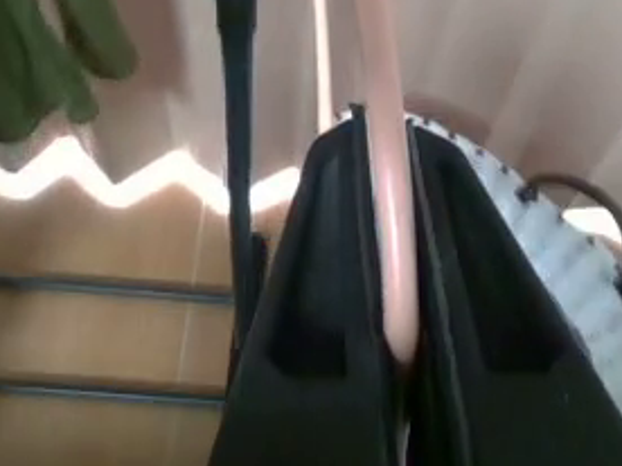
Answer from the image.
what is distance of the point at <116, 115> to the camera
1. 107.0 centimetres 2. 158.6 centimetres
1
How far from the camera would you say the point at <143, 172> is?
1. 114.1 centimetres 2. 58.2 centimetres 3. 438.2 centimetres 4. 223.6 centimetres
1
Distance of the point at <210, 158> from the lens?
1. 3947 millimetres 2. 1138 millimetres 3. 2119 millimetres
2
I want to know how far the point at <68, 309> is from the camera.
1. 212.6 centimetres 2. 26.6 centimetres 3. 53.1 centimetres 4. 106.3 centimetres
4
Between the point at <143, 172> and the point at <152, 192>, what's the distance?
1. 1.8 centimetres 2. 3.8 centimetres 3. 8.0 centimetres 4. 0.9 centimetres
2
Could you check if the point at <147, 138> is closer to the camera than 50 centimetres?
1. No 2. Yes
1
